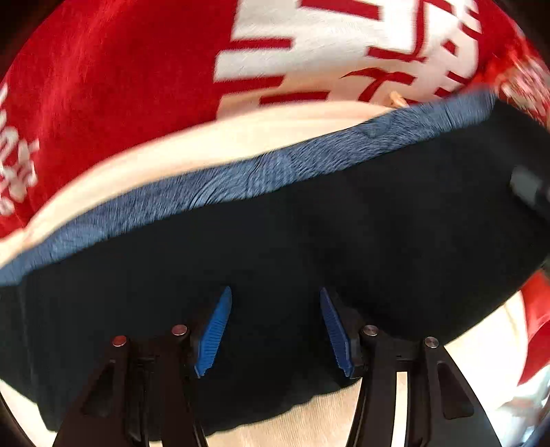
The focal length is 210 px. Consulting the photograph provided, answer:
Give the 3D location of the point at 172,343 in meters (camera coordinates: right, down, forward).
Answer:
(-0.043, 0.046, 0.072)

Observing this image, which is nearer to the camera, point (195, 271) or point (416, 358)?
point (416, 358)

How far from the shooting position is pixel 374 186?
16.2cm

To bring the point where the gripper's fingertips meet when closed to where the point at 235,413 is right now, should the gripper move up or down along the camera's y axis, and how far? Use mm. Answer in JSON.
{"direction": "down", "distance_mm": 89}

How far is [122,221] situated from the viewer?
6.24 inches

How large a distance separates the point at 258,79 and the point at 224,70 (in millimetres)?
38

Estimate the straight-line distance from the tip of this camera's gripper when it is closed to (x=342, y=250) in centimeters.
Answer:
5.9

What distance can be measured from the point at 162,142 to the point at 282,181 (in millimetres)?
139

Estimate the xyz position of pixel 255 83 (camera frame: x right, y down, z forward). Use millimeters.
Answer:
(-22, -150, 175)

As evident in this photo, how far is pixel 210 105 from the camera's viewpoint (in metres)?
0.183

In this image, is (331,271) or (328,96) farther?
(328,96)

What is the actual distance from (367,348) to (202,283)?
0.383ft

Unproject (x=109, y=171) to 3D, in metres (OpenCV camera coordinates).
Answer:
(-0.183, -0.067, 0.171)

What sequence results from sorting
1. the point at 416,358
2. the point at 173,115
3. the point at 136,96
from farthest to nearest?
the point at 173,115 > the point at 136,96 > the point at 416,358

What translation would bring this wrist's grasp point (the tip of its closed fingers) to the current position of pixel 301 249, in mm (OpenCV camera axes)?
(19, -23, 26)

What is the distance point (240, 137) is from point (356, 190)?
0.396ft

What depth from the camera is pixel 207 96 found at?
0.556ft

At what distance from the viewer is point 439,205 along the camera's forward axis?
15.1 cm

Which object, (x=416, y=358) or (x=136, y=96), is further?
(x=136, y=96)

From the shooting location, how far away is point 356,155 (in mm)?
168

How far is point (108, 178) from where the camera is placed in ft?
0.556

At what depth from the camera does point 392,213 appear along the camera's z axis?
15.4cm

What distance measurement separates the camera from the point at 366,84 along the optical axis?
0.692 feet

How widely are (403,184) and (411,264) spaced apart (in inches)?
2.75

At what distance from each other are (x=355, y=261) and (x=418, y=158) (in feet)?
0.405

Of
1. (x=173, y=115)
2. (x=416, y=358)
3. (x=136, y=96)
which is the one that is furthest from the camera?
(x=173, y=115)

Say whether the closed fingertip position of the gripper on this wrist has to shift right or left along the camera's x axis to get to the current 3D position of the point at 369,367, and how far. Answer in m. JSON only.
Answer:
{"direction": "right", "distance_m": 0.034}
